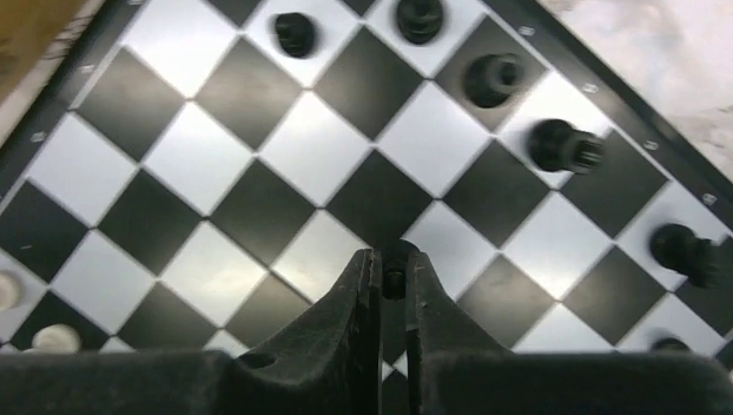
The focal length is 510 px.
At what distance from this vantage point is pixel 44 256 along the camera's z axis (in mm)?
214

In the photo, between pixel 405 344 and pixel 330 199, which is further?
pixel 330 199

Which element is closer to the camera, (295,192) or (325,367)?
(325,367)

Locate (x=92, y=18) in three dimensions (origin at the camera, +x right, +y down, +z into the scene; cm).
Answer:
(-10.0, -7.0, 19.5)

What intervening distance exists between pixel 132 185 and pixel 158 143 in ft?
0.065

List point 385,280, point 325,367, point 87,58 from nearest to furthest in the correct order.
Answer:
1. point 325,367
2. point 385,280
3. point 87,58

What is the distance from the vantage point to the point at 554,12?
19.2 cm

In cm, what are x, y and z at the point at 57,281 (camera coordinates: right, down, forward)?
(-12.3, 2.9, 21.5)

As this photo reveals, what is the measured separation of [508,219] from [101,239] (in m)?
0.159

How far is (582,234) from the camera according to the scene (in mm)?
191

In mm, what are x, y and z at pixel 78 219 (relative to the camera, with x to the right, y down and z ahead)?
(-112, 5, 210)

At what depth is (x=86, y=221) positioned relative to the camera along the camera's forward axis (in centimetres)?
20.9

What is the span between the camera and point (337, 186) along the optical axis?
0.644 feet

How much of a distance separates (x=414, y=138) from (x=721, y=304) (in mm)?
139

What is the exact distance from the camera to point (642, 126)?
0.594 feet

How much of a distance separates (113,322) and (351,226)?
105mm

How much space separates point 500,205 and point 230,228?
10.4 centimetres

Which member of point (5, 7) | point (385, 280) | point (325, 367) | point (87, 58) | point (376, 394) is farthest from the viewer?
point (87, 58)

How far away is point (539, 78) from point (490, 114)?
2.2 cm

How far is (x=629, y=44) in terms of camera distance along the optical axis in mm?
192

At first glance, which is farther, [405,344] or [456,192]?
[456,192]

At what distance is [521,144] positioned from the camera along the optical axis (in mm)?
186

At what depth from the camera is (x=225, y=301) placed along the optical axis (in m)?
0.210
